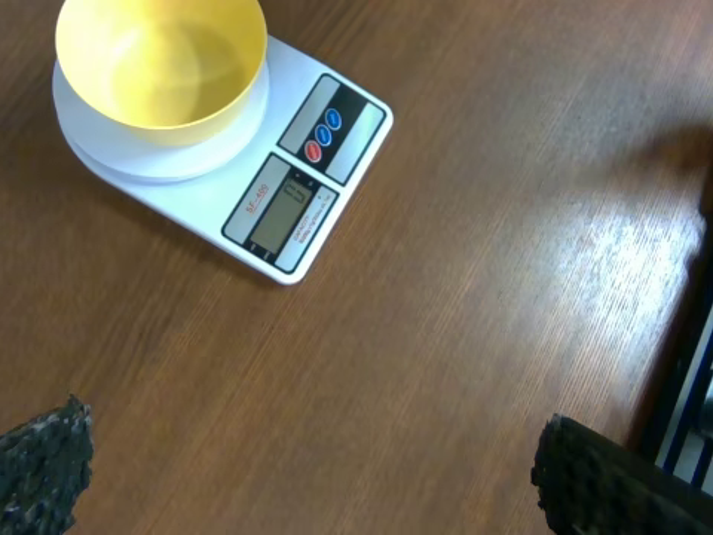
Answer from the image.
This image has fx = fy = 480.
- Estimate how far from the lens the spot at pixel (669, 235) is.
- ~385 millimeters.
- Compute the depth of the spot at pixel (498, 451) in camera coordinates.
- ~331 millimeters.
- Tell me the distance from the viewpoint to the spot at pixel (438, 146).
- ~372 millimeters.
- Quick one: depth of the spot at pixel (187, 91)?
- ~310 millimeters.
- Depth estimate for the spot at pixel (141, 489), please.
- ~292 millimeters.
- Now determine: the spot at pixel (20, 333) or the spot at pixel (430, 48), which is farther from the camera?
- The spot at pixel (430, 48).
